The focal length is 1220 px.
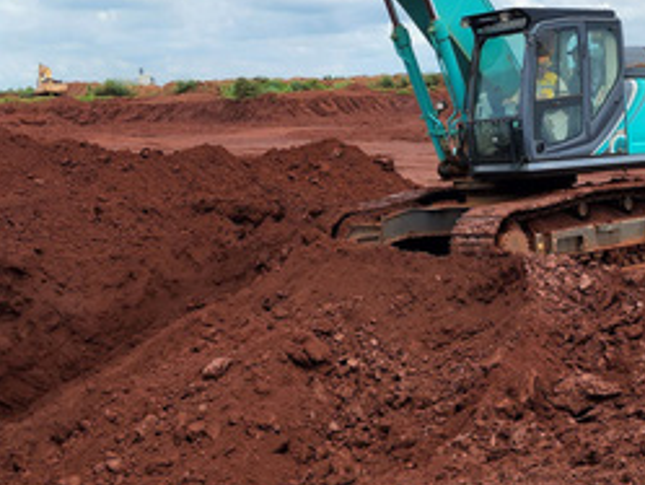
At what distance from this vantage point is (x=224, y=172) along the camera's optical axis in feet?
49.9

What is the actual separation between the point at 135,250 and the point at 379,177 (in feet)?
20.4

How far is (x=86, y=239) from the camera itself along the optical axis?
11.8m

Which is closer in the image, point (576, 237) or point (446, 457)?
point (446, 457)

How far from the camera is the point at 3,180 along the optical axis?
13714mm

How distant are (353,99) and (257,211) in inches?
1359

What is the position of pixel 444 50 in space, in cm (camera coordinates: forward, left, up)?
(1258, -126, 198)

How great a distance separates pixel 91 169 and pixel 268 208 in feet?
7.75

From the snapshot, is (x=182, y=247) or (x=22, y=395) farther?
(x=182, y=247)

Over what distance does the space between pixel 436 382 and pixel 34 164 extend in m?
7.31

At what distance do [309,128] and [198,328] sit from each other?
32639 mm

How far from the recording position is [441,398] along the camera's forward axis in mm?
8220

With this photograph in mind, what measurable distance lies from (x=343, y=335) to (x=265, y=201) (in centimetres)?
503

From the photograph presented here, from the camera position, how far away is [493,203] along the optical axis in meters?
12.1

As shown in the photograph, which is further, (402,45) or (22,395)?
(402,45)

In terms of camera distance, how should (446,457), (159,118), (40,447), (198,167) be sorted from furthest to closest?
1. (159,118)
2. (198,167)
3. (40,447)
4. (446,457)

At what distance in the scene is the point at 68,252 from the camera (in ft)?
37.4

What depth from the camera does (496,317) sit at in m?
8.89

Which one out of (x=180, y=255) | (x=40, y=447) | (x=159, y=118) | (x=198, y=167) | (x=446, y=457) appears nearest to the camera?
(x=446, y=457)

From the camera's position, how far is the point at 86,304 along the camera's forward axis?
10811 millimetres

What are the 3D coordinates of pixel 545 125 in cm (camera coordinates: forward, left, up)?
(1176, -217, 113)

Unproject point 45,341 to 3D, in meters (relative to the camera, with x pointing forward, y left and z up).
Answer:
(10.43, 2.29, -0.82)

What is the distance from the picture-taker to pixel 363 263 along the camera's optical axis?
33.4 feet
